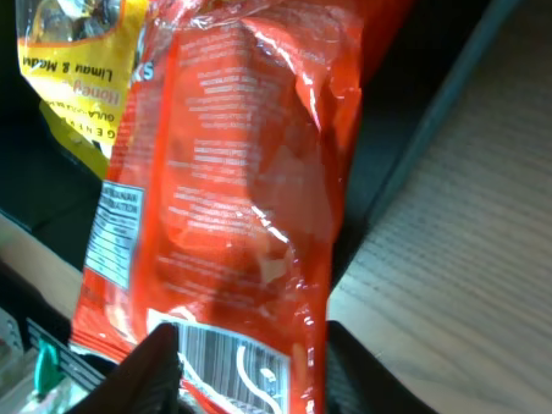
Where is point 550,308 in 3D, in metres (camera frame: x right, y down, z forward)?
(0.107, 0.040, 0.163)

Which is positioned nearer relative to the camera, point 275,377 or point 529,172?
point 275,377

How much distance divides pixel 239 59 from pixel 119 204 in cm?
5.5

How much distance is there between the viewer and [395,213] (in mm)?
173

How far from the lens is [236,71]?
0.298 feet

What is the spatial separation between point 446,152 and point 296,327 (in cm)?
10.2

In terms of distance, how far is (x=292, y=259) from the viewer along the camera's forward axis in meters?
0.085

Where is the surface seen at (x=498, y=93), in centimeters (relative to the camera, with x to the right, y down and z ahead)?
(7.4, -3.8, 13.8)

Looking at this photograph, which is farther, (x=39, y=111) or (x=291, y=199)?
(x=39, y=111)

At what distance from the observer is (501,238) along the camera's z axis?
0.521ft

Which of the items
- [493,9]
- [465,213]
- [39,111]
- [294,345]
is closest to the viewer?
[294,345]

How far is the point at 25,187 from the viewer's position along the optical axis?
18.0 cm

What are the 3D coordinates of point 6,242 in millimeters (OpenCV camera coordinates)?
(-258, 34, 358)

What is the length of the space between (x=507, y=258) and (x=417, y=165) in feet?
0.165

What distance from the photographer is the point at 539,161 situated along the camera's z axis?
0.466 feet

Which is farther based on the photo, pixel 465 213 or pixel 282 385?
pixel 465 213

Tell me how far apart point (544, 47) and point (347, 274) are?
118mm

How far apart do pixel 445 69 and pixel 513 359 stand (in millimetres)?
129

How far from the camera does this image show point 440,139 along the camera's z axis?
0.152 m

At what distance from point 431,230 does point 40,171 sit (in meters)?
0.186

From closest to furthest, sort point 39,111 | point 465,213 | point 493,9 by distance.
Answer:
point 493,9 < point 465,213 < point 39,111

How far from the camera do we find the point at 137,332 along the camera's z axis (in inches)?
3.98

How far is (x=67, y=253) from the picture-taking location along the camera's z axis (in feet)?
0.525
